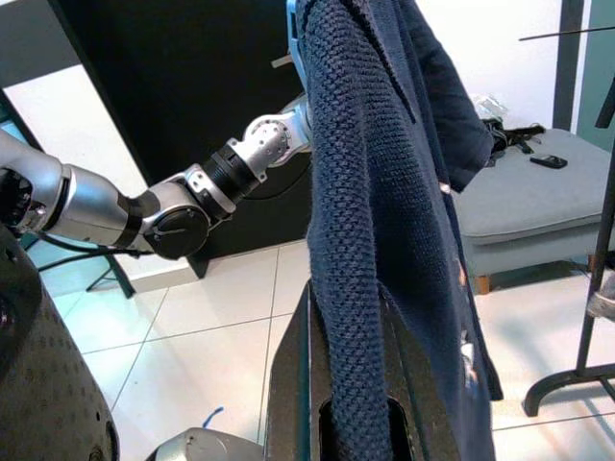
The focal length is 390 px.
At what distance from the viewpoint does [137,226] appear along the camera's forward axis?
1.215 feet

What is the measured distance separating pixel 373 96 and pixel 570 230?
1.086 m

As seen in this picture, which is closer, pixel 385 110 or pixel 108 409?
pixel 385 110

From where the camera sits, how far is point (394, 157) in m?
0.092

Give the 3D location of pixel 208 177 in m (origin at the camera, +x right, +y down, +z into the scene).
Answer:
(-0.106, -0.049, 0.403)

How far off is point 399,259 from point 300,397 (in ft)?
0.169

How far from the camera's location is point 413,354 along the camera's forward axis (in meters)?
0.073

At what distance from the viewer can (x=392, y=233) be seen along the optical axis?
102 millimetres

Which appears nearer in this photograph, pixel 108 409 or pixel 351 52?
pixel 351 52

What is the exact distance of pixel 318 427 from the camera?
62 mm

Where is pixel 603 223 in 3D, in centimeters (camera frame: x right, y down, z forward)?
(48.2, -0.2, 62.8)

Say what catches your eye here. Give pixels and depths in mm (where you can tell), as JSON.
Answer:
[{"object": "knit", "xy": [366, 193], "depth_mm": 70}, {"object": "grey seat", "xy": [538, 201]}]

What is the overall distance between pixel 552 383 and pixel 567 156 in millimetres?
652

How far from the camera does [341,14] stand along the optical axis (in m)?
0.073

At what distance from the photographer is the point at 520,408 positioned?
0.928 meters

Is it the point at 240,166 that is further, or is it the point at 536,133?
the point at 536,133

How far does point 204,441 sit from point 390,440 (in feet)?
1.373

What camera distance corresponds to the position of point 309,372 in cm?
6.9
